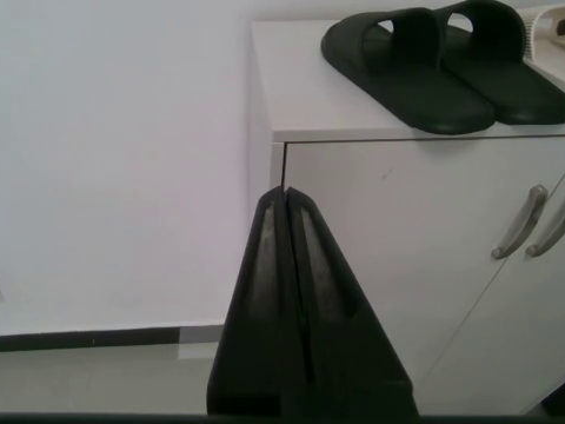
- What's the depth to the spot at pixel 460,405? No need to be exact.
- 24 in
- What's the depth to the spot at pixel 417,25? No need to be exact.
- 12 in
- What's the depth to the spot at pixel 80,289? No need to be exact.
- 25 in
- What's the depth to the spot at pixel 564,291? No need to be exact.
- 16 in
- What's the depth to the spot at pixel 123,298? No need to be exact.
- 27 in
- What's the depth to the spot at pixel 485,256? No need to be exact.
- 14 in
